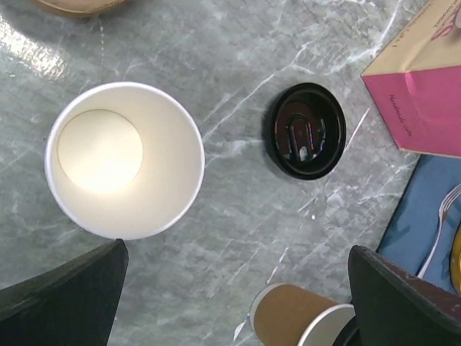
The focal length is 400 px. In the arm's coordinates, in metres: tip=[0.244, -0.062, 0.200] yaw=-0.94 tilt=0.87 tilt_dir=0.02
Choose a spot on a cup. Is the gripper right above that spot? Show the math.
Cup: pixel (124, 154)
Where the gripper would land: (109, 186)
Error right in the image ≈ 0.014 m
Error up in the image ≈ 0.024 m
Image right, in the arm's axes = (cos(yaw), sin(yaw)) = (cos(-0.94), sin(-0.94)) = (0.590, -0.808)
Image up, in the arm's axes = (-sin(yaw), cos(yaw)) = (0.808, 0.590)
Move = error right × image right + error up × image up = 0.014 × (0.590, -0.808) + 0.024 × (0.808, 0.590) = (0.028, 0.003) m
Target = tip + move = (0.244, -0.062) + (0.028, 0.003) = (0.272, -0.059) m
Distance to move = √(0.028² + 0.003²) = 0.028 m
Lined up (within 0.02 m)? 0.028 ≥ 0.02, so no
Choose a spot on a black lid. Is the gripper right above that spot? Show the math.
Black lid: pixel (308, 131)
Where the gripper would land: (109, 186)
Error right in the image ≈ 0.191 m
Error up in the image ≈ 0.040 m
Image right, in the arm's axes = (cos(yaw), sin(yaw)) = (cos(-0.94), sin(-0.94)) = (0.590, -0.808)
Image up, in the arm's axes = (-sin(yaw), cos(yaw)) = (0.808, 0.590)
Move = error right × image right + error up × image up = 0.191 × (0.590, -0.808) + 0.040 × (0.808, 0.590) = (0.145, -0.131) m
Target = tip + move = (0.244, -0.062) + (0.145, -0.131) = (0.389, -0.193) m
Distance to move = √(0.145² + (-0.131)²) = 0.195 m
Lined up (within 0.02 m)? 0.195 ≥ 0.02, so no
